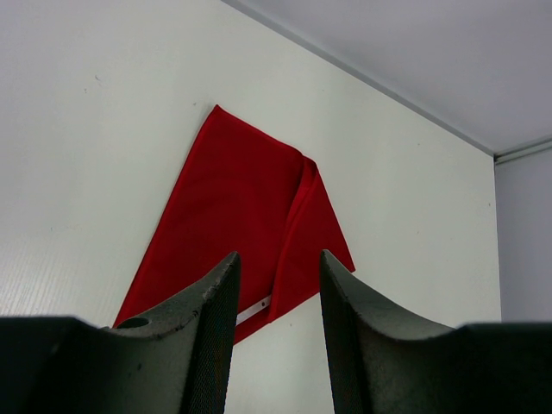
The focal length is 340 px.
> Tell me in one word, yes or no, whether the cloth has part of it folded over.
Yes
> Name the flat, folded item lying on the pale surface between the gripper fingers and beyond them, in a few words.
A folded cloth
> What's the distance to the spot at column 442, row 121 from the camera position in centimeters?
The spot at column 442, row 121 is at a depth of 80.4 centimeters.
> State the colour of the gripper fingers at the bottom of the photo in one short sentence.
The gripper fingers are black.
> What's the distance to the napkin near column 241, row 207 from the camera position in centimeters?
The napkin near column 241, row 207 appears at a camera distance of 49.9 centimeters.
